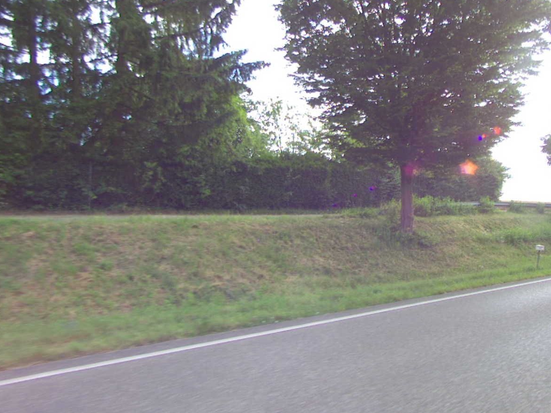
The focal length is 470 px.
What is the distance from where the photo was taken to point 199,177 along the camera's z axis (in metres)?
17.8

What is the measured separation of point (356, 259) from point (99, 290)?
7.47 meters

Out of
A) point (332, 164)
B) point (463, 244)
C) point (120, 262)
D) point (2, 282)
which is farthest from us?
point (332, 164)

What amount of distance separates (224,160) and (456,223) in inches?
400

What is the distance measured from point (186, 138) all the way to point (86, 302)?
10.4m

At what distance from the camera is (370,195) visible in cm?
2512

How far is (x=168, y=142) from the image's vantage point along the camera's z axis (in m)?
17.3

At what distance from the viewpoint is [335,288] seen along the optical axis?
11.0 metres

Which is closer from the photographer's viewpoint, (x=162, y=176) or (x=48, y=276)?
(x=48, y=276)

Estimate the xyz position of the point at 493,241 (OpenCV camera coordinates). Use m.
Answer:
(9.41, 1.45, 19.72)

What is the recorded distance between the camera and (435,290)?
383 inches

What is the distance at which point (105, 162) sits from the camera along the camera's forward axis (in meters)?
16.0

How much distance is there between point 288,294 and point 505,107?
11.3m

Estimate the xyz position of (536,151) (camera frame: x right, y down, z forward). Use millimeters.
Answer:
(17041, -3474, 29924)

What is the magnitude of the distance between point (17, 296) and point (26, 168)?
7.93m

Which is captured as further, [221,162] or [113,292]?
[221,162]

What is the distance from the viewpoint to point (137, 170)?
16237mm

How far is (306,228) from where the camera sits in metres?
14.2

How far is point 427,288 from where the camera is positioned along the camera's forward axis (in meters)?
10.2

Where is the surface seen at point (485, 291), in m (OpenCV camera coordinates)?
(4.36, 1.71, 9.47)

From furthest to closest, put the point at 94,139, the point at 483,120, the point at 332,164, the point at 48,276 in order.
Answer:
1. the point at 332,164
2. the point at 94,139
3. the point at 483,120
4. the point at 48,276

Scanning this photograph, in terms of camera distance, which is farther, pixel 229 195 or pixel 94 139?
pixel 229 195

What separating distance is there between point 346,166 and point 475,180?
12.7m
